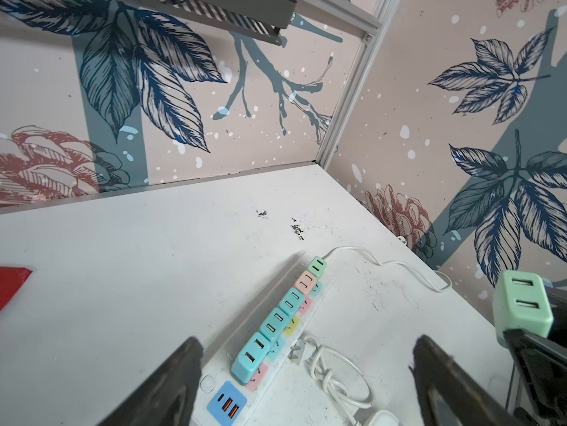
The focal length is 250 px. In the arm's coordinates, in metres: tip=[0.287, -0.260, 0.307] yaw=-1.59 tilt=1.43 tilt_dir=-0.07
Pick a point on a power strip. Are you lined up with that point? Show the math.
Power strip: at (216, 407)
Going straight down, the gripper lands: below the image
Gap right in the image: about -0.017 m
Gap up in the image: about 0.060 m
Image right, in the arm's axes = (cos(yaw), sin(yaw)) = (cos(-1.59), sin(-1.59)) = (-0.019, -1.000)
Image up, in the arm's axes = (-sin(yaw), cos(yaw)) = (1.000, -0.019)
Move = gap right * image right + gap up * image up = -0.017 * (-0.019, -1.000) + 0.060 * (1.000, -0.019) = (0.060, 0.016) m
New position = tip + move = (0.287, -0.260) + (0.060, 0.016) = (0.347, -0.244) m
Distance to move = sqrt(0.060^2 + 0.016^2) = 0.062 m
Lined up (within 0.02 m)? 0.062 >= 0.02, so no
